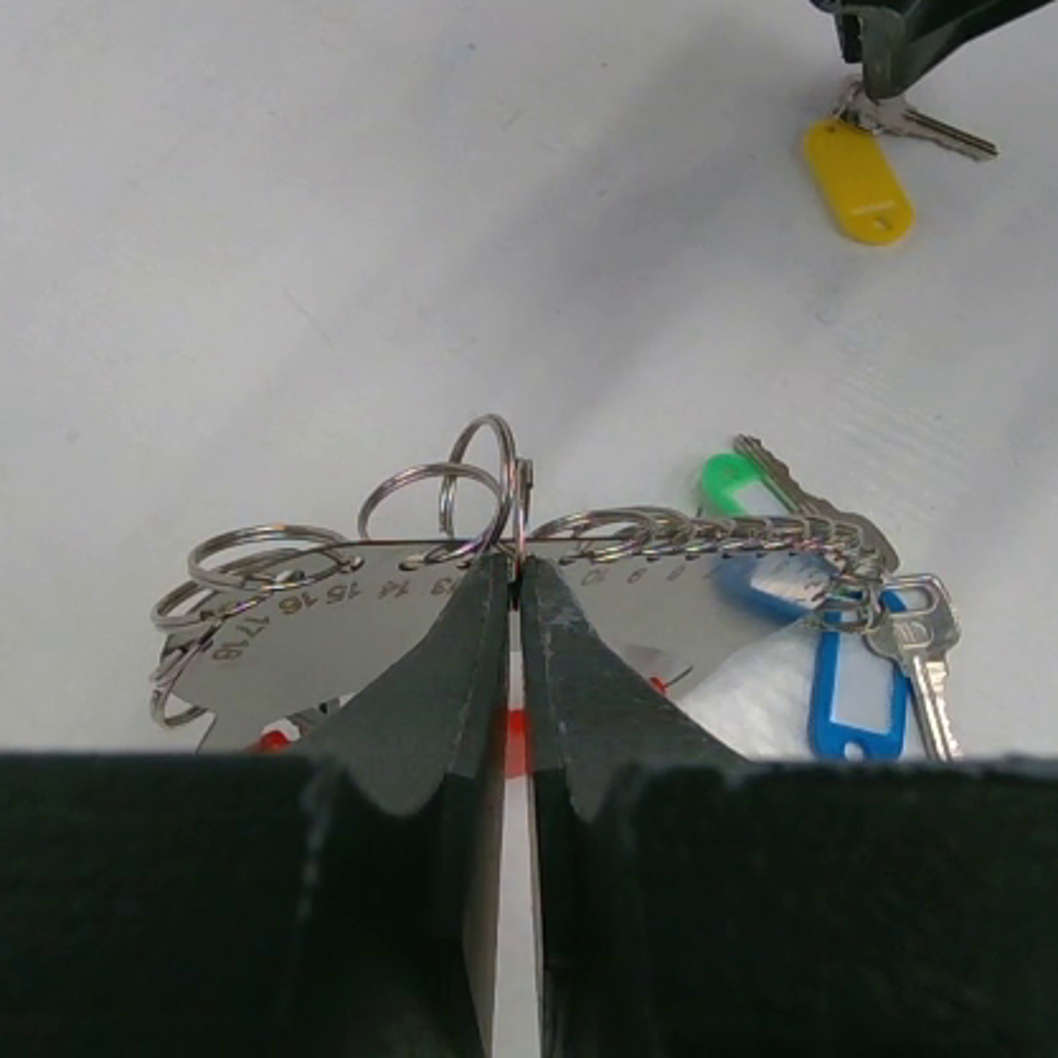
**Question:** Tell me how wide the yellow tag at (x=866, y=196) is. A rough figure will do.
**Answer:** 2 centimeters

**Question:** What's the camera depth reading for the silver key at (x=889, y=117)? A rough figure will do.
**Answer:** 31 centimeters

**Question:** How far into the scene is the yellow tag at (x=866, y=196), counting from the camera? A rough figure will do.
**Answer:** 30 centimeters

